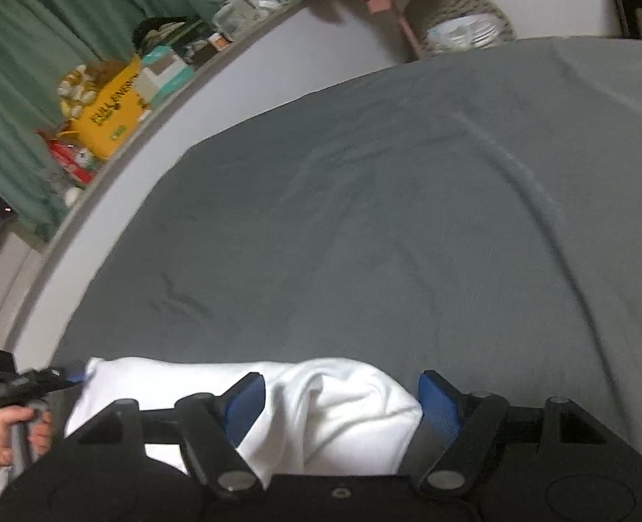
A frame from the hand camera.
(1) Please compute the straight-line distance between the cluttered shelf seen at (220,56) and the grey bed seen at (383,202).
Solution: 39.2 inches
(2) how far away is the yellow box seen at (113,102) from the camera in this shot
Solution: 41.6 inches
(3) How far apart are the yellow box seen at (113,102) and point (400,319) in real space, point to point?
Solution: 53.1 inches
